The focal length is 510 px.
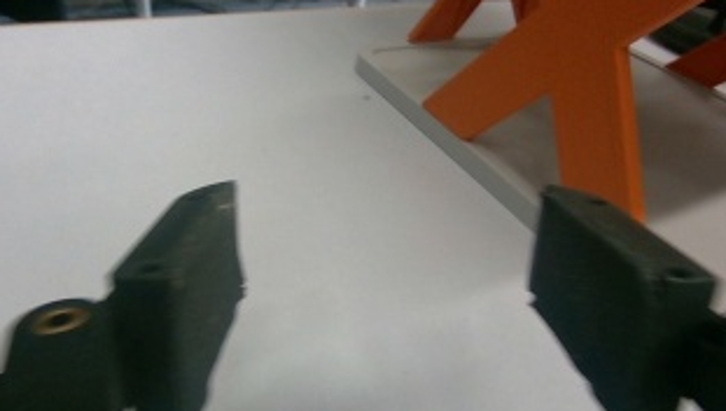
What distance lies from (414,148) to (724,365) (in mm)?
209

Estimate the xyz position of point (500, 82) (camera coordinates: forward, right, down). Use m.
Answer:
(0.228, 0.061, -0.055)

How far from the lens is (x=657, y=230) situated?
0.23 meters

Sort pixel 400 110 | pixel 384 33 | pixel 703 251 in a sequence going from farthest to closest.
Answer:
pixel 384 33, pixel 400 110, pixel 703 251

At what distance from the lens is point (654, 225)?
236 mm

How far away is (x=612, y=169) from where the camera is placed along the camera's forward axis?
0.623 feet

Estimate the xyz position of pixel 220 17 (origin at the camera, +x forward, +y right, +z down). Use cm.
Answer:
(36.9, -10.6, -13.9)

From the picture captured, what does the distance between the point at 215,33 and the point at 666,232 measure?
0.964 feet

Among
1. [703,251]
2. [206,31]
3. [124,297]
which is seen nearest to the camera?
[124,297]

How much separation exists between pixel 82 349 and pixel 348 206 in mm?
167

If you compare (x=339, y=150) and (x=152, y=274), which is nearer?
(x=152, y=274)

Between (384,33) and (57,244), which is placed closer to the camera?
(57,244)

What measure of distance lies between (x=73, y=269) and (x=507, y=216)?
7.12 inches

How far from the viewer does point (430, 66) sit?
13.12 inches

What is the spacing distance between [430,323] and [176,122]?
164 millimetres

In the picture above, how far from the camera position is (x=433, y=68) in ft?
1.08

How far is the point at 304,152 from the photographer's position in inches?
9.89

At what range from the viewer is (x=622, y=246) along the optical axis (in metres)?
0.08

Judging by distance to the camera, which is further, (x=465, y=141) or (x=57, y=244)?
(x=465, y=141)

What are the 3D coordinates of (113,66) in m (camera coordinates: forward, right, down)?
(0.290, -0.147, -0.082)

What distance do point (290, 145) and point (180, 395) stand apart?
18.9 cm

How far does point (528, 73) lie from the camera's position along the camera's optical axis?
214 mm

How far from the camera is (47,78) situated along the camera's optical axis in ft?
0.89
